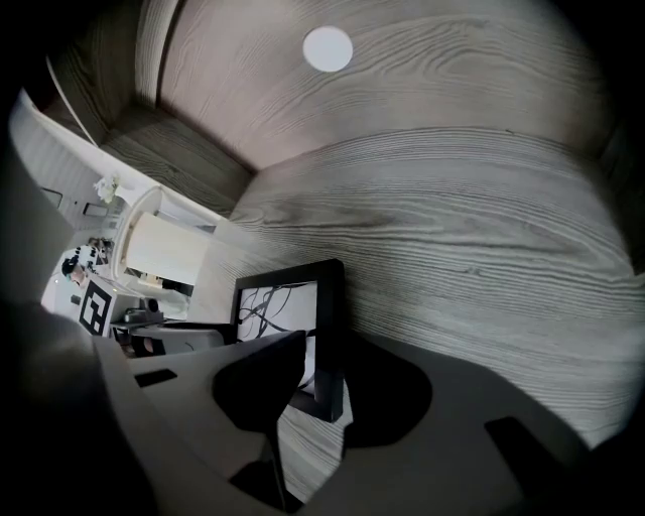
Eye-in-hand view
**Are the camera and pixel [226, 154] separated by more than 600mm?
[a] Yes
[b] No**
b

**Estimate depth: pixel [361, 152].
[a] 154mm
[b] 711mm
[c] 1524mm
[d] 331mm**
a

**Compared with pixel [396, 274], is pixel [411, 125] farther from the camera?
[a] No
[b] Yes**
b

**So how far away from us is pixel [453, 289] in this picture?
[a] 79mm
[b] 145mm**
a

**Compute the depth of pixel [413, 275] in camera coordinates.
[a] 95mm
[b] 147mm
[c] 62mm**
a

**how far pixel [411, 125] from pixel [361, 152]
[a] 66mm
[b] 98mm
[c] 145mm**
a

**What's the camera depth reading for pixel [411, 212]?
[a] 158mm
[b] 72mm
[c] 107mm**
c

**How much is the distance from pixel [453, 289] to pixel [411, 212]?
[a] 64mm
[b] 125mm**
a

